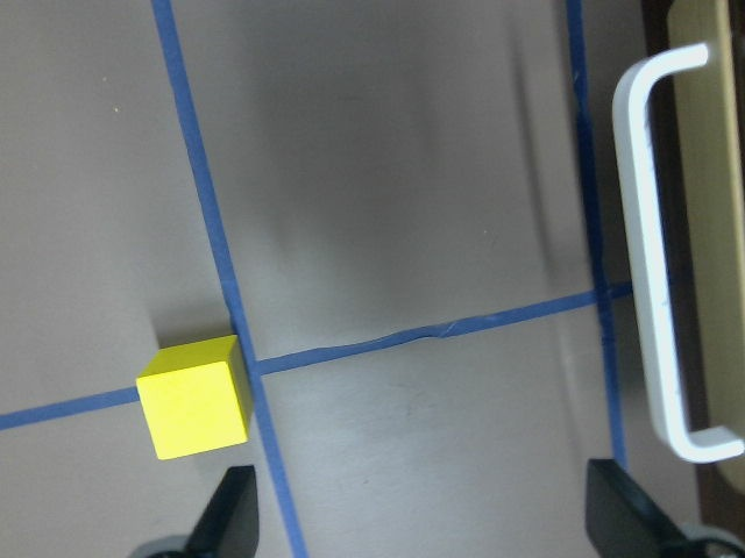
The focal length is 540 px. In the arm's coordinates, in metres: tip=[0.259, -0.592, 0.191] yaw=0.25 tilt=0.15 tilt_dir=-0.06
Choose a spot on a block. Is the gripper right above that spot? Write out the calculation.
Block: pixel (194, 394)
Where the gripper would land: (353, 322)
Error right in the picture ~ -0.093 m
Error up in the picture ~ -0.023 m
Picture right, in the arm's axes = (cos(yaw), sin(yaw)) = (cos(0.25), sin(0.25)) = (0.969, 0.247)
Picture up, in the arm's axes = (-sin(yaw), cos(yaw)) = (-0.247, 0.969)
Move = error right * picture right + error up * picture up = -0.093 * (0.969, 0.247) + (-0.023) * (-0.247, 0.969) = (-0.084, -0.045) m
Goal = tip + move = (0.259, -0.592) + (-0.084, -0.045) = (0.175, -0.637) m
Length of the move = sqrt((-0.084)**2 + (-0.045)**2) = 0.095 m
Lined up (within 0.02 m)? 0.095 >= 0.02, so no
